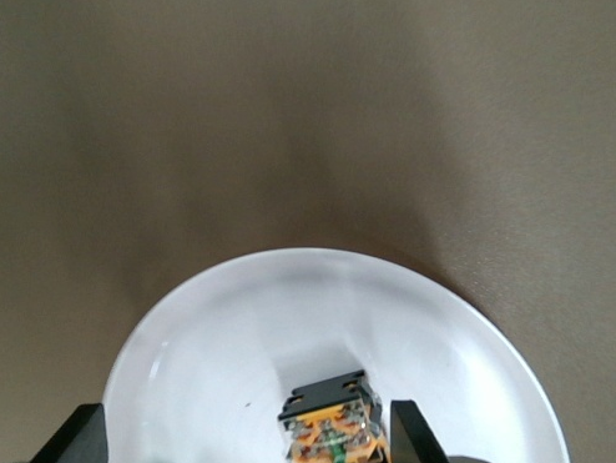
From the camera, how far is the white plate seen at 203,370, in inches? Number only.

8.0

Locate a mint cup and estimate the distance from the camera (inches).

mint cup not found

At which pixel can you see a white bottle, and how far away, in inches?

not in view

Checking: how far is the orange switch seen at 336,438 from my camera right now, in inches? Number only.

6.7

